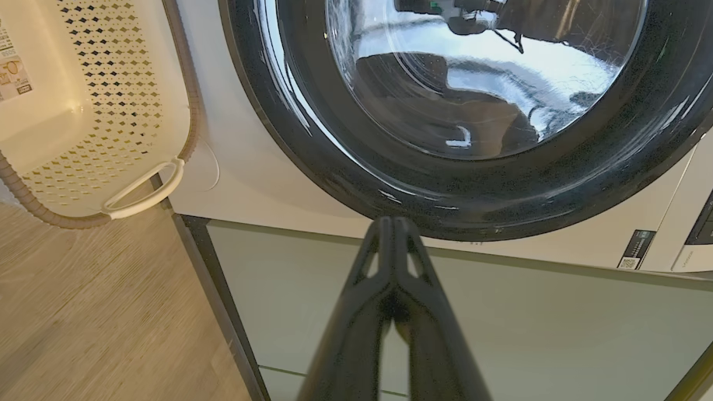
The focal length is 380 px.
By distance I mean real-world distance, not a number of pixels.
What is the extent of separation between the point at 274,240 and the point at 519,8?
1.456 ft

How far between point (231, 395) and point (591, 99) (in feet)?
3.062

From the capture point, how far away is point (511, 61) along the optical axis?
1.148ft

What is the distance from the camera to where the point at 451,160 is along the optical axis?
0.411 meters

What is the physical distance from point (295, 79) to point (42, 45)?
28.5 cm

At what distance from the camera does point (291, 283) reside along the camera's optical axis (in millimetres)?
638

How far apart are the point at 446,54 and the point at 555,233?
245mm

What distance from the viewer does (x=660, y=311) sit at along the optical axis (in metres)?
0.450

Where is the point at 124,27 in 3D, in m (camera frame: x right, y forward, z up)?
(-0.262, 0.436, 0.195)

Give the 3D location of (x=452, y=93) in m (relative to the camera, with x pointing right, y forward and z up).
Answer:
(0.101, 0.384, 0.111)

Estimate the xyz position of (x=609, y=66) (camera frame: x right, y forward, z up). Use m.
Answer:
(0.233, 0.320, 0.123)

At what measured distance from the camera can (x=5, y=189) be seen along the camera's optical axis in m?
0.310

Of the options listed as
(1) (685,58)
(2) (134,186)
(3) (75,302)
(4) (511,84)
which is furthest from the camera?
(3) (75,302)

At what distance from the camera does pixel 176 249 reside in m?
0.682

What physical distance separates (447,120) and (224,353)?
729 millimetres

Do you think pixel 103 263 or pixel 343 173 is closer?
pixel 343 173

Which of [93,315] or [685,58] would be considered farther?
[93,315]

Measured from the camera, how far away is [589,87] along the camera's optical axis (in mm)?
335

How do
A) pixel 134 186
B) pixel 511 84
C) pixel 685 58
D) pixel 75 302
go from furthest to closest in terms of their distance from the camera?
1. pixel 75 302
2. pixel 134 186
3. pixel 511 84
4. pixel 685 58

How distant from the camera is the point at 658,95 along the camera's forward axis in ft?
0.989

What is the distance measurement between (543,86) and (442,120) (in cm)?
10.6

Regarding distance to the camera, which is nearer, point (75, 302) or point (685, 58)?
point (685, 58)

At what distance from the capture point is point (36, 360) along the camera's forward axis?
18.65 inches
